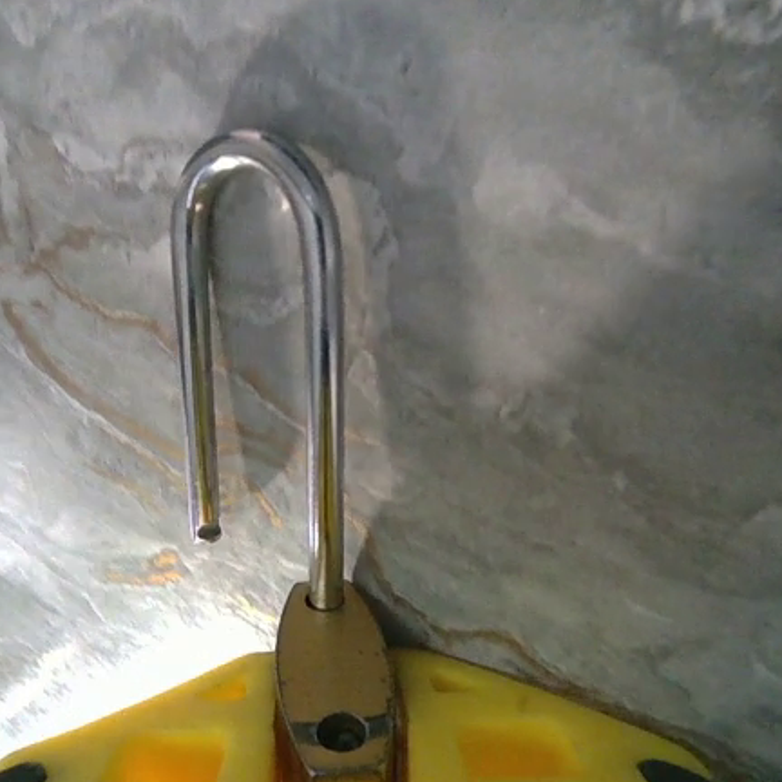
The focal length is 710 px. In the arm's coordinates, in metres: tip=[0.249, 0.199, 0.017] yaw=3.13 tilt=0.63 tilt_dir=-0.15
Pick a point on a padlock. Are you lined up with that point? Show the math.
Padlock: at (333, 681)
Where the gripper would land if lowered vertically: (356, 672)
Error right in the image ≈ 0.007 m, ignoring height (the point only appears left of the landing spot because of the viewpoint)
Error up in the image ≈ 0.013 m
Image right, in the arm's axes = (cos(yaw), sin(yaw)) = (cos(3.13), sin(3.13)) = (-1.000, 0.012)
Image up, in the arm's axes = (-sin(yaw), cos(yaw)) = (-0.012, -1.000)
Move = error right × image right + error up × image up = 0.007 × (-1.000, 0.012) + 0.013 × (-0.012, -1.000) = (-0.007, -0.013) m
Goal = tip + move = (0.249, 0.199) + (-0.007, -0.013) = (0.242, 0.186) m
Length of the move = √((-0.007)² + (-0.013)²) = 0.015 m
Lined up (within 0.02 m)? 0.015 < 0.02, so yes
